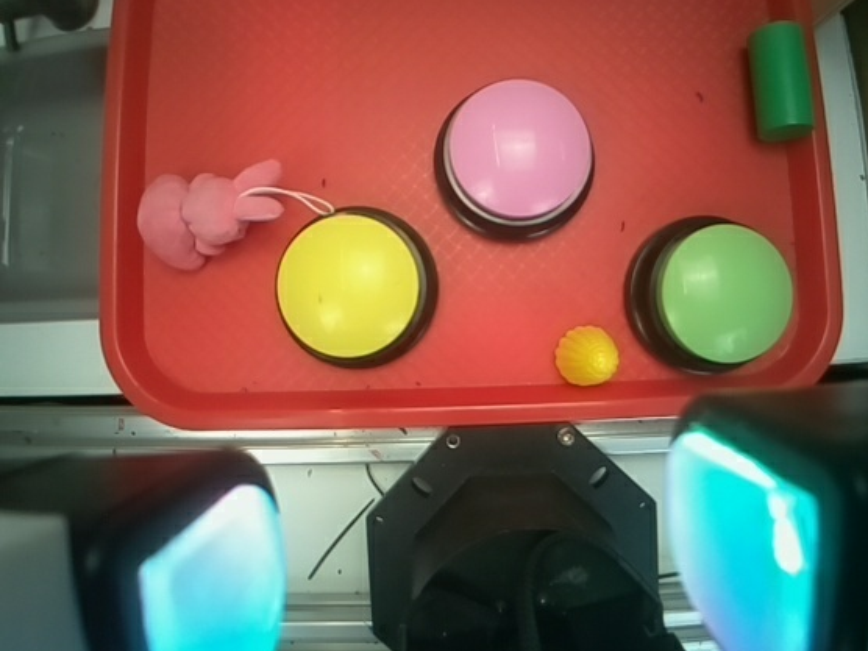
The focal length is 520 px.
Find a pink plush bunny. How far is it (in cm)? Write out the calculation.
Position in the image: (189, 224)
Edge pixels: (205, 174), (217, 254)
Size in pixels = √((217 − 205)² + (254 − 174)²) = 81 px
Real size ≈ 4.1 cm
Distance = focal length × real size ÷ size in pixels = 520 × 4.1 ÷ 81 = 26.3 cm
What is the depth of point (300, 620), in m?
0.275
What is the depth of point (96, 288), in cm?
28.4
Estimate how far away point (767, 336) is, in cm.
25.5
